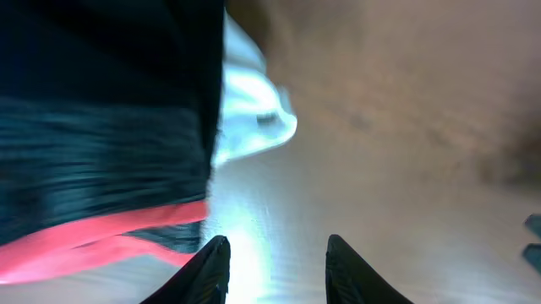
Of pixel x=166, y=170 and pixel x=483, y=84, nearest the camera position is pixel x=166, y=170.
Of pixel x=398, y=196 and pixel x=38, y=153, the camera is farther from pixel x=398, y=196.
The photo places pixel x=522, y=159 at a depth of 0.29 metres.
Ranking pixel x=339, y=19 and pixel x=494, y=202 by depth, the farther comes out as pixel x=494, y=202.
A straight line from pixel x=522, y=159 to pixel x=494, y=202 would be 0.05 metres long.
